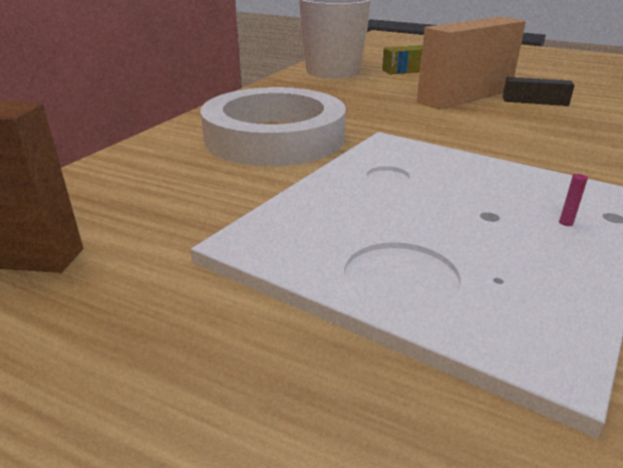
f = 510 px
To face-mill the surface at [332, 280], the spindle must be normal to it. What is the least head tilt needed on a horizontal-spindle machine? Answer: About 90°
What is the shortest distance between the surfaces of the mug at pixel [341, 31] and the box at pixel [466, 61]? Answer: About 98 mm
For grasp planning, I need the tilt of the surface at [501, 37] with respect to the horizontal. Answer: About 90°
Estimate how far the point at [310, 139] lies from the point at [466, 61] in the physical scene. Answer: About 193 mm
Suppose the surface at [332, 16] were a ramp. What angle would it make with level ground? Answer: About 86°
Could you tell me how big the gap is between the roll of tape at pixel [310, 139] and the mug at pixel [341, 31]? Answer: About 125 mm
